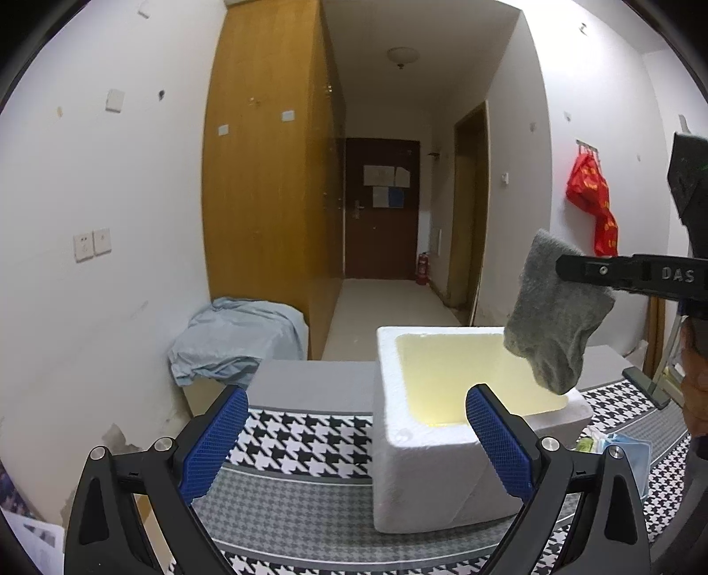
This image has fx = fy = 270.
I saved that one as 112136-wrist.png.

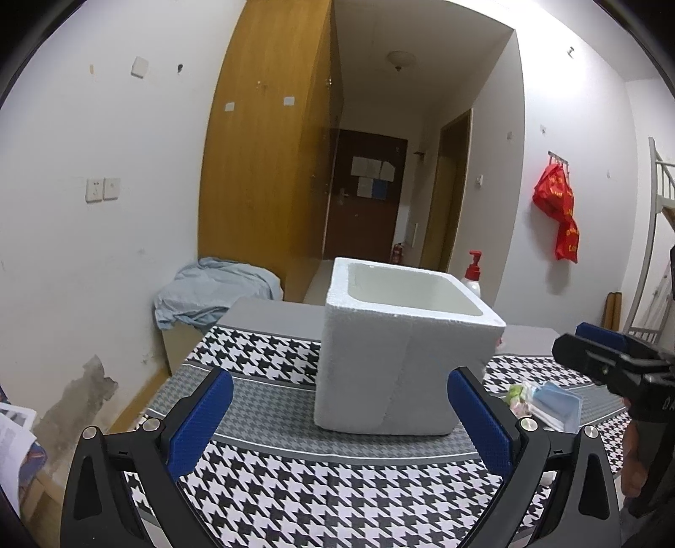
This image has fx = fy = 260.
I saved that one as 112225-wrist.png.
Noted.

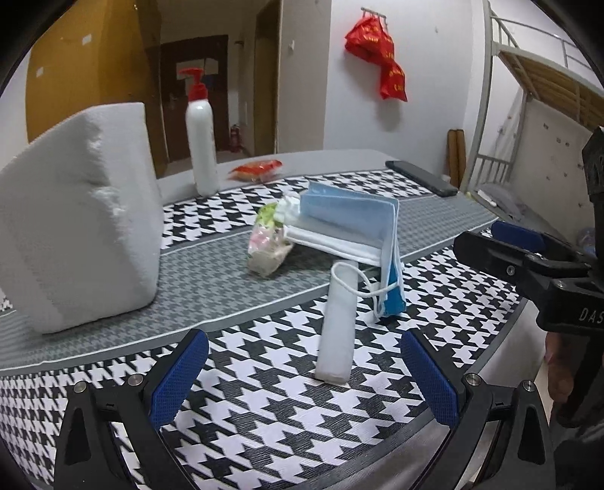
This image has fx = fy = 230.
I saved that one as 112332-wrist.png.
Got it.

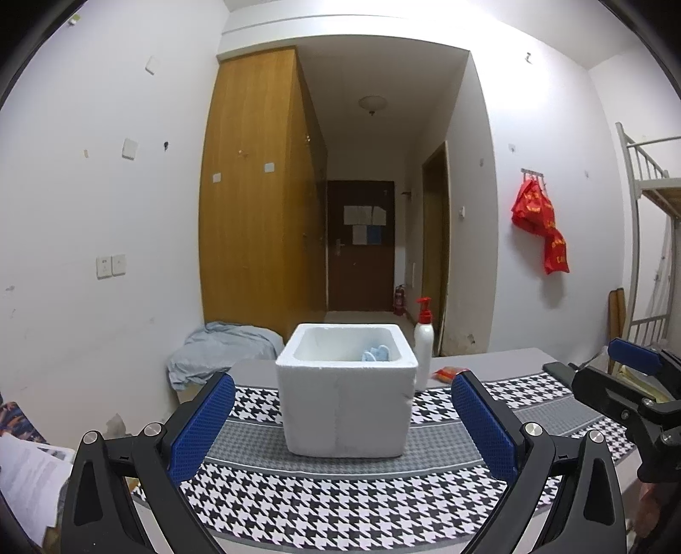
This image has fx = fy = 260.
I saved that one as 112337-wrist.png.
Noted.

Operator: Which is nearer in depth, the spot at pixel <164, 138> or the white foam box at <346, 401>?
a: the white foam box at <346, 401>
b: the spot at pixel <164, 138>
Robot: a
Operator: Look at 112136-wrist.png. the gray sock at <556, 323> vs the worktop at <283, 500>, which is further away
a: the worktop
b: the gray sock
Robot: a
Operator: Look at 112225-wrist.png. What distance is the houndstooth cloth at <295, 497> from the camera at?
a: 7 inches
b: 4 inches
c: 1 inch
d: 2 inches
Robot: a
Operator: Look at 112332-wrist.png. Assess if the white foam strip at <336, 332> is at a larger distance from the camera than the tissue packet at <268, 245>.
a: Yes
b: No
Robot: b
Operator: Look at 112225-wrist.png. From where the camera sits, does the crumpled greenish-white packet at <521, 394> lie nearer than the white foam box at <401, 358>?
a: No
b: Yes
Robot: a
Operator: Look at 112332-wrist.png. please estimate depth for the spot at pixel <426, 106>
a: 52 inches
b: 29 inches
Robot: a
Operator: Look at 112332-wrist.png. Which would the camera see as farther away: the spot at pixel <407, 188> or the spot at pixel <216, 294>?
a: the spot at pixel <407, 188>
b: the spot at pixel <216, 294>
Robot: a
